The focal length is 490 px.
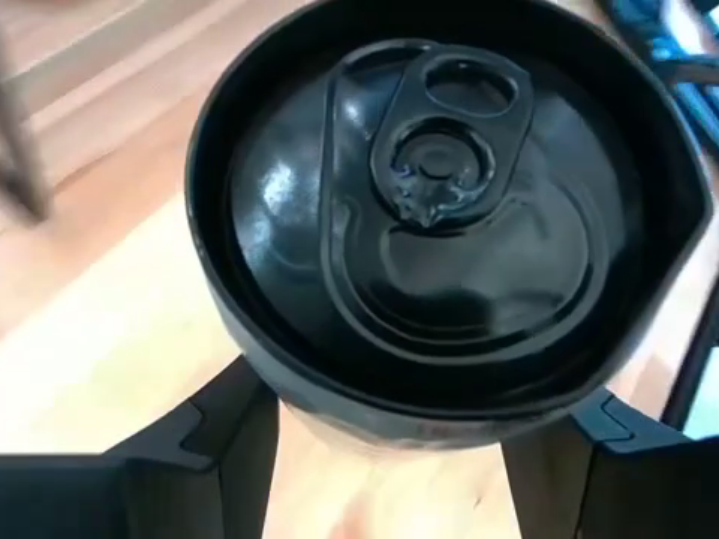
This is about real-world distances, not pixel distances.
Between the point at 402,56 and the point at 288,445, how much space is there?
0.30m

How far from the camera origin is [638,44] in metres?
0.62

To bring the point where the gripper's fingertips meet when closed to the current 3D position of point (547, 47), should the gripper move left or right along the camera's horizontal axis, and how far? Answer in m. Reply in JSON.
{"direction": "right", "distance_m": 0.030}

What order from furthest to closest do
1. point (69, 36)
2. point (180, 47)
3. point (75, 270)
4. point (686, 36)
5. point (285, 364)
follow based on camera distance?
1. point (686, 36)
2. point (180, 47)
3. point (69, 36)
4. point (75, 270)
5. point (285, 364)

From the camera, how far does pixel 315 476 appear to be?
334 millimetres

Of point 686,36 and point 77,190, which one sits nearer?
point 77,190

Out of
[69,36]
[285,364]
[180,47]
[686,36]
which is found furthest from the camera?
[686,36]

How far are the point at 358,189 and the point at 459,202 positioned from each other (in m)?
0.01

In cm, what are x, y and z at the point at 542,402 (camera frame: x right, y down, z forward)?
(2.3, 1.7, 6.4)

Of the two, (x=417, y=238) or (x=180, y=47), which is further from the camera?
(x=180, y=47)

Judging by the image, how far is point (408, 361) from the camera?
0.07m

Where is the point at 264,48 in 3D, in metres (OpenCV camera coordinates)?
(-0.015, -0.035, 0.077)

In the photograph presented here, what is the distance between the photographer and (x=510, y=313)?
2.76 inches

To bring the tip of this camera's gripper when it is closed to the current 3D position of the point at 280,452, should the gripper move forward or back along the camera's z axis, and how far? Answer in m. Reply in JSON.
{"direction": "forward", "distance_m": 0.216}

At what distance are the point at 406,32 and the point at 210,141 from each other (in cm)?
3.9

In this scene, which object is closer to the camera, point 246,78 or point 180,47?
point 246,78

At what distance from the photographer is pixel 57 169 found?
291mm

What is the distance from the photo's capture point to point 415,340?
0.07 meters

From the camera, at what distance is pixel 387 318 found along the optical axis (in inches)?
2.72

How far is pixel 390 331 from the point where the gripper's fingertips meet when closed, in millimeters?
43

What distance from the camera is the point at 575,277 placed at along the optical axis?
72 mm

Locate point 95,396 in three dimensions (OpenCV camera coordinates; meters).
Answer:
(-0.159, 0.076, 0.278)

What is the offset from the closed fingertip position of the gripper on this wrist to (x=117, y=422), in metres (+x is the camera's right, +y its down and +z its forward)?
(-0.148, 0.073, 0.172)

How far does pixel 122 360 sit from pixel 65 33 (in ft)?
0.72

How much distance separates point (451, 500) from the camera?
38.1 centimetres

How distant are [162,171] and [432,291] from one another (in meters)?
0.30
